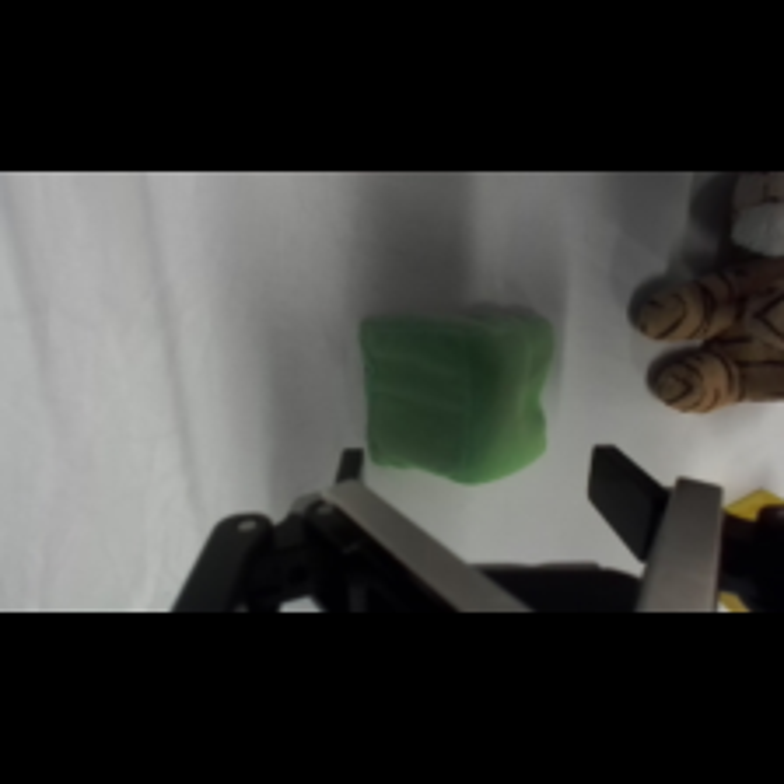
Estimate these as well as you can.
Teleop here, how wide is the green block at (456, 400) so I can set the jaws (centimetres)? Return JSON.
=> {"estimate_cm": 8.2}
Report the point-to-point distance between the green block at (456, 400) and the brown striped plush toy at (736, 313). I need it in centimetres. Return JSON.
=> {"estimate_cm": 14.2}
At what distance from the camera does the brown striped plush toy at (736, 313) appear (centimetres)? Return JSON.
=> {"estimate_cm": 20.1}
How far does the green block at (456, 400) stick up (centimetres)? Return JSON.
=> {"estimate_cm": 4.6}
